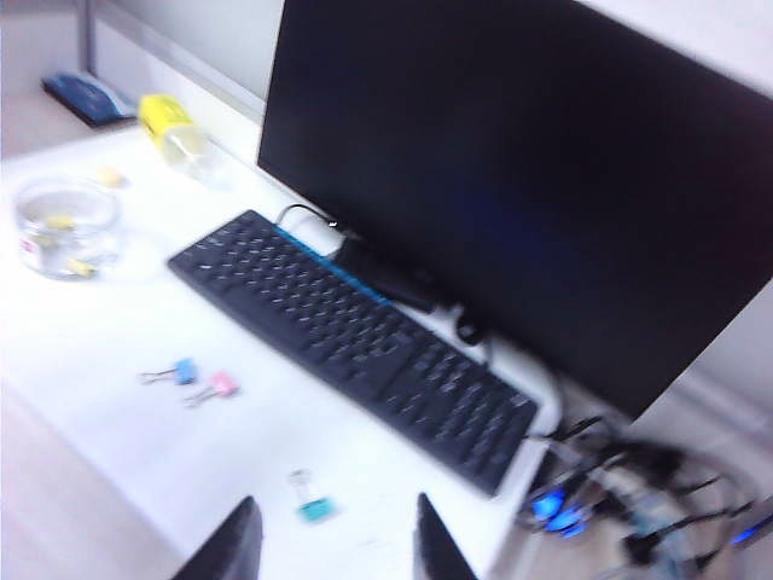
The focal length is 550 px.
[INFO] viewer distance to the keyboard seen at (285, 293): 25.2 inches
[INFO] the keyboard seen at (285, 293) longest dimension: 17.1 inches
